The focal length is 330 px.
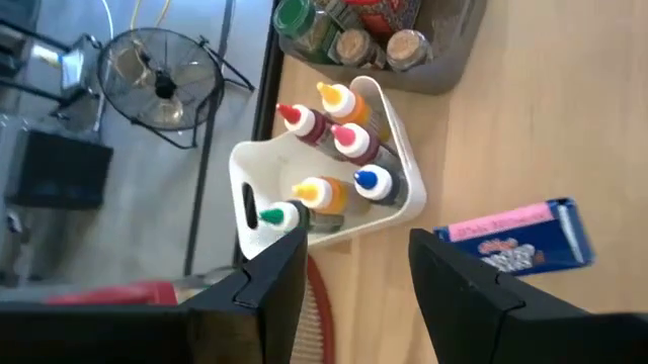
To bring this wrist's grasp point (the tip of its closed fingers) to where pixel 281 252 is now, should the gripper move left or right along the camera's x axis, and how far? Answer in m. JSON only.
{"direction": "left", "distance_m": 0.022}

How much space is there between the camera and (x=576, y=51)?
28.9 centimetres

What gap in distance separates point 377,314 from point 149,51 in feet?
5.451

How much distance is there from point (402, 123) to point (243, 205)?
0.663 ft

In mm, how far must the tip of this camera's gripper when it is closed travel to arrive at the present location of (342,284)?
280

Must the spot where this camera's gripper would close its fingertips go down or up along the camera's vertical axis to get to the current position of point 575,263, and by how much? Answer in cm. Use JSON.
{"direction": "down", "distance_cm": 2.2}

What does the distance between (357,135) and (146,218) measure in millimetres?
2095

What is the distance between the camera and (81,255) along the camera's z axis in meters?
2.382

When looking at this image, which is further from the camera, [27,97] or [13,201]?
[27,97]

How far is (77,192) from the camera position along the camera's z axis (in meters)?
2.242

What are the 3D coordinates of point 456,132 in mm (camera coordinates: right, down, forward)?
(131, -53, 333)

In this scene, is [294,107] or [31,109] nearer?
[294,107]

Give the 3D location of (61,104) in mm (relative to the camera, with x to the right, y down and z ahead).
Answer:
(-2225, -675, 2713)

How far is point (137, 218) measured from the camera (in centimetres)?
206.8

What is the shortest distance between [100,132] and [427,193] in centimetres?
290.2

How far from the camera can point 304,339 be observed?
0.349 metres

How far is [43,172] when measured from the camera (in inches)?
83.10

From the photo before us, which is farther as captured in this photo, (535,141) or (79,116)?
(79,116)

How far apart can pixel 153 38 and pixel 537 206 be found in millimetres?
1737

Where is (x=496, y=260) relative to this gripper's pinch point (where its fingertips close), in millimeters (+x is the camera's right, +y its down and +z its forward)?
(85, 23, 74)

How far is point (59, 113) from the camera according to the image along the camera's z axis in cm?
277.0

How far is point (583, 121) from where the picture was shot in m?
0.278

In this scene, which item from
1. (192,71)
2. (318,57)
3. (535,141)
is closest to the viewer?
(535,141)

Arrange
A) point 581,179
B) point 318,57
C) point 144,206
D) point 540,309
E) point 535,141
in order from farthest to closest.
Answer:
point 144,206
point 318,57
point 535,141
point 581,179
point 540,309

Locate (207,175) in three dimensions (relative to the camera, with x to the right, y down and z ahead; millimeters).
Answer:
(-648, -53, 1766)

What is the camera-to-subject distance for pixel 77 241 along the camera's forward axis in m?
2.438

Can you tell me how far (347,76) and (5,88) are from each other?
3355 mm
